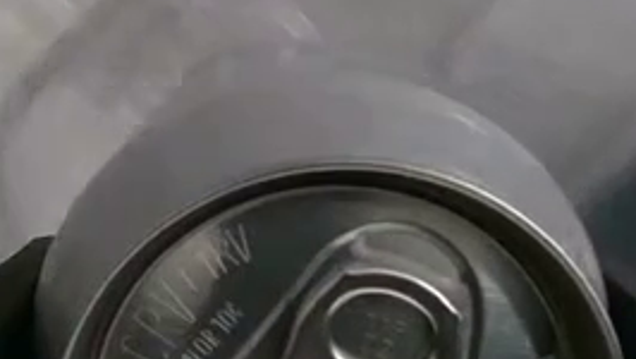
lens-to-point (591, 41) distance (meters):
0.286
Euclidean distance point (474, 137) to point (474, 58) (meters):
0.202
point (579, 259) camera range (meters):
0.082
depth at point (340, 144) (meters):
0.077
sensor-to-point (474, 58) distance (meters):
0.282
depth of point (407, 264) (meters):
0.080
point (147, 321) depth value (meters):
0.077
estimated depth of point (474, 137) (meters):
0.088
